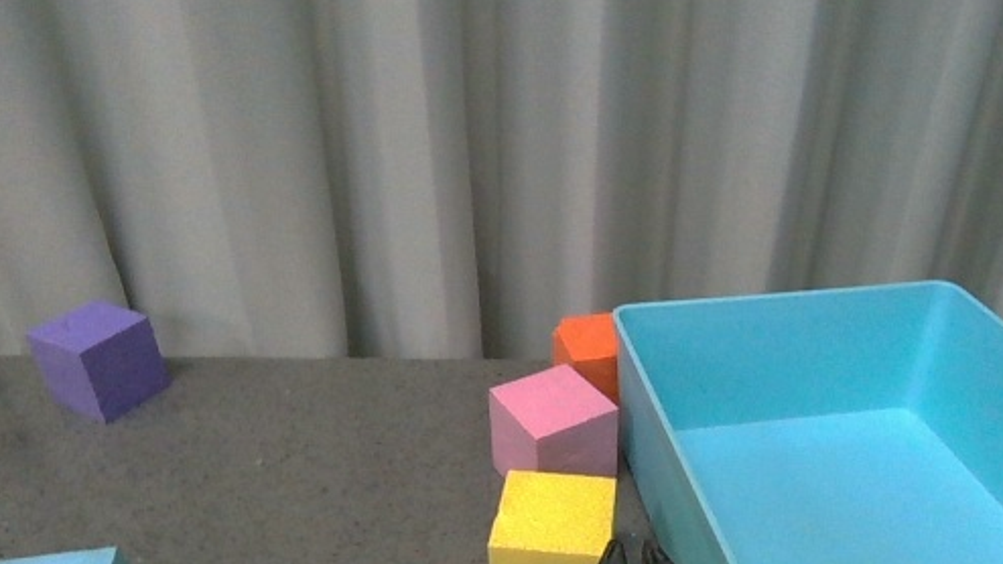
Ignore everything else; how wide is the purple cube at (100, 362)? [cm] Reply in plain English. Measured across, the purple cube at (100, 362) comes to 8.6 cm.
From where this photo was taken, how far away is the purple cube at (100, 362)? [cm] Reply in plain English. By my estimate, the purple cube at (100, 362) is 57.5 cm from the camera.
